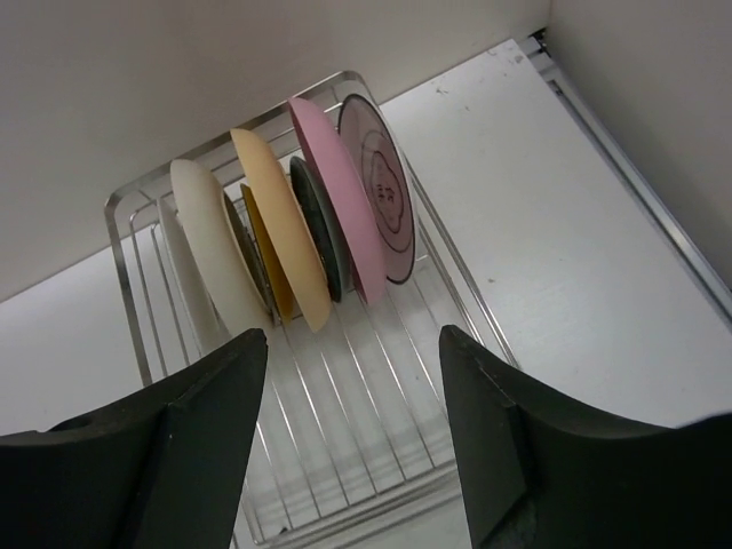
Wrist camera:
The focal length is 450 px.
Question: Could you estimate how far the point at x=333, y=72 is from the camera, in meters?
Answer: Its depth is about 0.489 meters.

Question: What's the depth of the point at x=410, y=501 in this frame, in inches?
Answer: 17.1 inches.

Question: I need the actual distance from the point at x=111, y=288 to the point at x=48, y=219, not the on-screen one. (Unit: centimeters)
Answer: It's about 11.0 centimeters.

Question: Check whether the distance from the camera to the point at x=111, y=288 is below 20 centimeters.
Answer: no

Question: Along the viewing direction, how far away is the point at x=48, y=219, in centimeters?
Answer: Looks like 50.9 centimeters.

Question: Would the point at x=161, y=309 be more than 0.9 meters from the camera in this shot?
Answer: no

